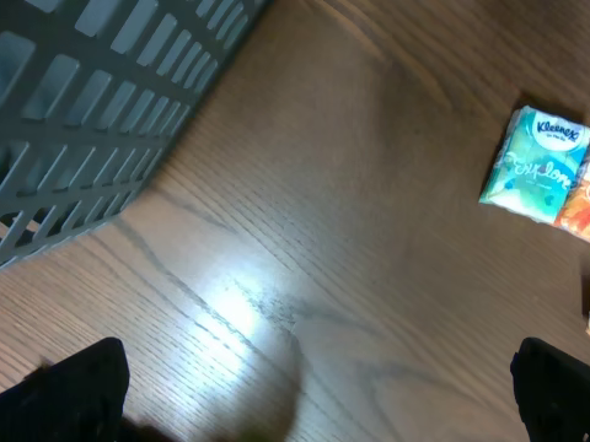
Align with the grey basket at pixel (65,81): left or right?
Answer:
Left!
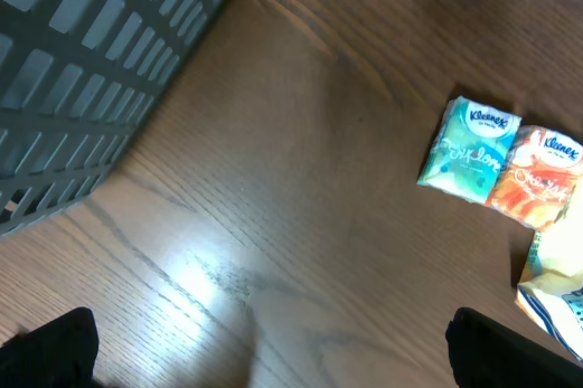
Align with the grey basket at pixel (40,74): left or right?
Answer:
Left!
